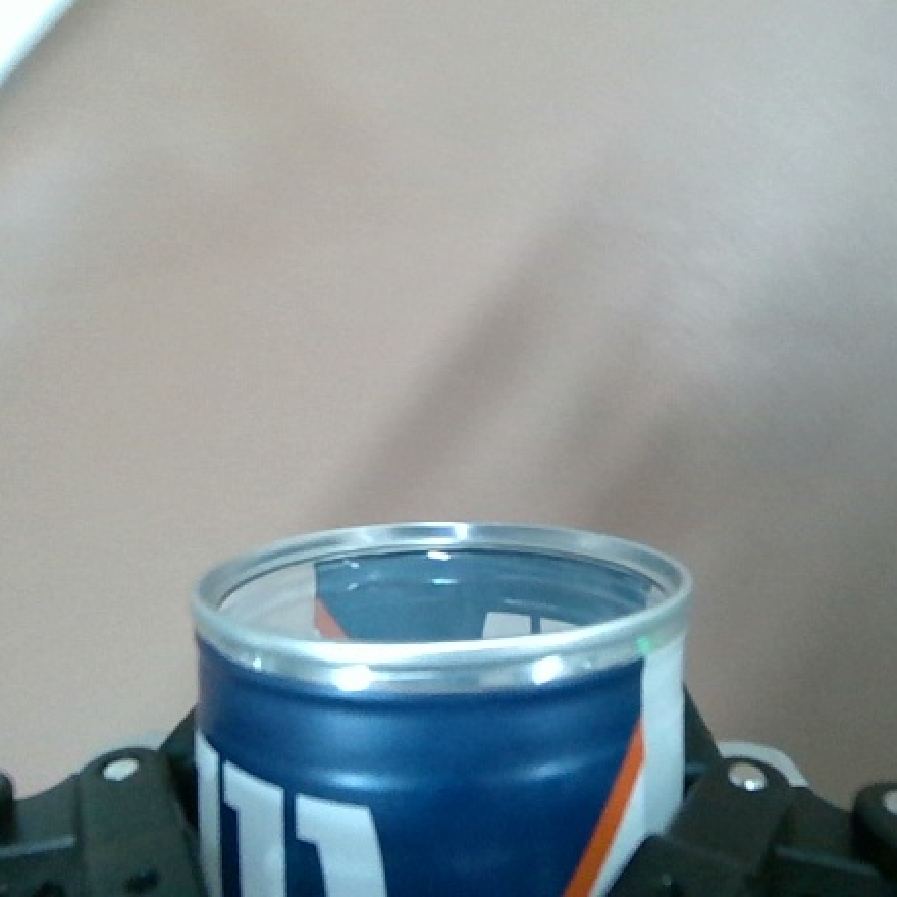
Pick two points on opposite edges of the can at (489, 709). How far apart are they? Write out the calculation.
Actual span ~ 7.7 cm
Endpoints: (198, 709), (681, 709)
Span in pixels = 681 - 198 = 483 px
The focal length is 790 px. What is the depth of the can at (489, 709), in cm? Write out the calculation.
Depth = focal length * actual span / span in pixels = 790 * 7.7 / 483 = 12.6 cm
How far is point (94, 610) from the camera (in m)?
0.357
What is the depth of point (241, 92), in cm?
41.5
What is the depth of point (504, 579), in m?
0.195
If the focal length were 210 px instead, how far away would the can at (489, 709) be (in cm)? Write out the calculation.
Depth = focal length * actual span / span in pixels = 210 * 7.7 / 483 = 3.3 cm
